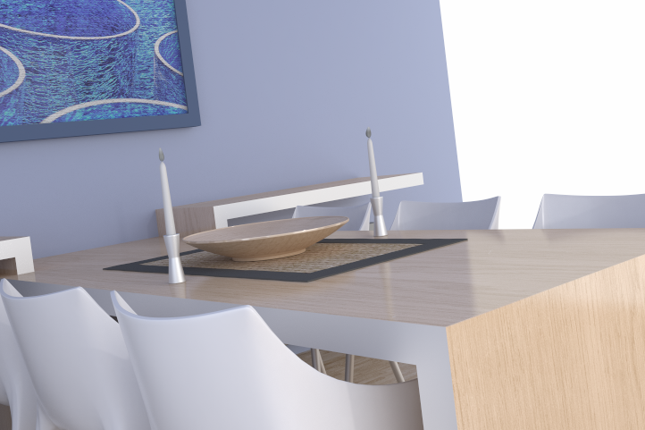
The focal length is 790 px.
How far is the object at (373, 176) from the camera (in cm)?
251.1
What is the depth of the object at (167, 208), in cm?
202.4
